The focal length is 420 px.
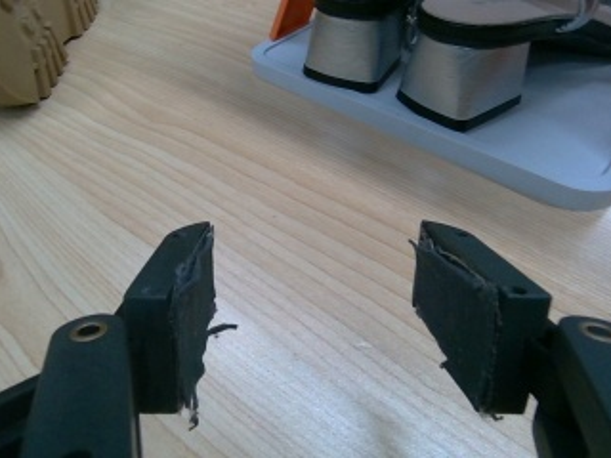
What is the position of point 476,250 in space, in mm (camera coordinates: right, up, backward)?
(35, -4, -87)

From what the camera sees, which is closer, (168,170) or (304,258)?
(304,258)

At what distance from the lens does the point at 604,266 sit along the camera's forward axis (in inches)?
6.99

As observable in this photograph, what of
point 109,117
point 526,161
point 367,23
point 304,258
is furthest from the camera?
point 109,117

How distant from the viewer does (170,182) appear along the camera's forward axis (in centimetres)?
22.3

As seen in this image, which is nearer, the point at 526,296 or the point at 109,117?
the point at 526,296

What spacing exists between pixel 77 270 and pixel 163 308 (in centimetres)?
14.3

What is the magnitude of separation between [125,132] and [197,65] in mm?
90

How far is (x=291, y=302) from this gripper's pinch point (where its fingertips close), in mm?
62

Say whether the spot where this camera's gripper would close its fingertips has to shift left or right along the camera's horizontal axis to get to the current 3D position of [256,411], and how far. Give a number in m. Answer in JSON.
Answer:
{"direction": "left", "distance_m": 0.018}

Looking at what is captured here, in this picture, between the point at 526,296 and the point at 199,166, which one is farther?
the point at 199,166

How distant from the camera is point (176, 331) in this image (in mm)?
69

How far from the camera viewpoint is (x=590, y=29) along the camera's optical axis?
0.786ft

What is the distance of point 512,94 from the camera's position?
0.754ft

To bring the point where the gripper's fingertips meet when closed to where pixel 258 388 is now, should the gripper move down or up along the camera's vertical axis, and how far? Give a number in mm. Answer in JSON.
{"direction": "down", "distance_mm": 48}

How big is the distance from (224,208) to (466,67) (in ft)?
0.452

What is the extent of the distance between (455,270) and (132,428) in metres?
0.065

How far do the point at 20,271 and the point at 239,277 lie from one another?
0.343 feet

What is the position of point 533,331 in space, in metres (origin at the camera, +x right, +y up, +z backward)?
(0.039, -0.017, -0.073)

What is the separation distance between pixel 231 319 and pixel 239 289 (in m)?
0.015

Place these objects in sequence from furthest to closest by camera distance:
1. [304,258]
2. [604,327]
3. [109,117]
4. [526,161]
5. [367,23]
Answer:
[109,117], [367,23], [526,161], [304,258], [604,327]

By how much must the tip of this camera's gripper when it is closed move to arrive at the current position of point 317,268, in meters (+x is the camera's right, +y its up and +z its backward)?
(0.003, -0.009, -0.069)

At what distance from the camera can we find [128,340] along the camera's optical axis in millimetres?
67

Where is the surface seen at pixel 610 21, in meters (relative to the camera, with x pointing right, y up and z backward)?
(0.172, 0.117, -0.245)

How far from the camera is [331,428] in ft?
0.450

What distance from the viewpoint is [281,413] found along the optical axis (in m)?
0.141

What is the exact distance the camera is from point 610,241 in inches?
7.32
